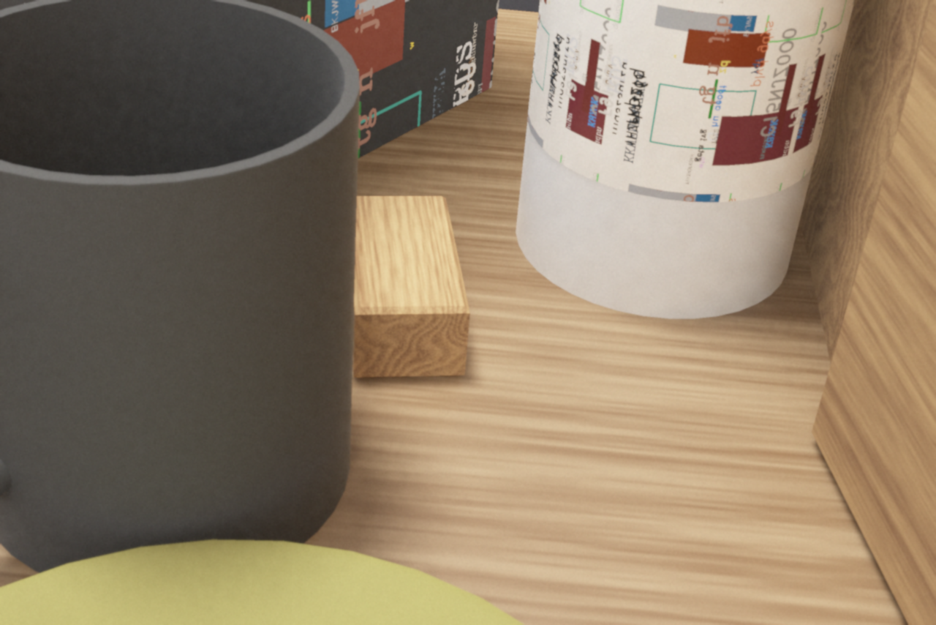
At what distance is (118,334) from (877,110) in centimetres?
21.6

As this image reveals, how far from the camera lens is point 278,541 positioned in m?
0.279

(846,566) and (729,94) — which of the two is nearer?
(846,566)

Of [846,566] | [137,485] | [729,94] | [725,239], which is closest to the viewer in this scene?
[137,485]

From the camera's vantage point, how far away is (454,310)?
35.0 centimetres

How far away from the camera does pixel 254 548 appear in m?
0.277

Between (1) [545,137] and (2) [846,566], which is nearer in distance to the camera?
(2) [846,566]

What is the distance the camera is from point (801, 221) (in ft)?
1.456

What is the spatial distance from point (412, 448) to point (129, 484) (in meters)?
0.086

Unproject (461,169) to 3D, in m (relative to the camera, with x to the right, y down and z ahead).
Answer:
(-0.002, -0.049, 0.459)

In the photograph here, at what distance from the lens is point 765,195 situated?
0.376 meters

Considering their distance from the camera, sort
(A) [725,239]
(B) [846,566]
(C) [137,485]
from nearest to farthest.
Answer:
(C) [137,485] < (B) [846,566] < (A) [725,239]

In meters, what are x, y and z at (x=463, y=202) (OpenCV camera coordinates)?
(-0.002, -0.037, 0.441)

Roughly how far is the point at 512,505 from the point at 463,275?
0.101 meters

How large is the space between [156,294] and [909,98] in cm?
16.8

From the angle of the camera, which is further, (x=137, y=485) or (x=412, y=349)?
(x=412, y=349)

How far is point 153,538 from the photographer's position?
28.2 cm

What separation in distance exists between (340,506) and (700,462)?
0.307 ft

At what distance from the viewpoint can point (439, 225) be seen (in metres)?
0.383

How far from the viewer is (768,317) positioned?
1.304 ft

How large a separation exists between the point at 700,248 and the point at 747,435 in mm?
59

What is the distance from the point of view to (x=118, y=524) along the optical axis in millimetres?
279

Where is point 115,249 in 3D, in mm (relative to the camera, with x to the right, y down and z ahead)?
(-64, -11, 240)
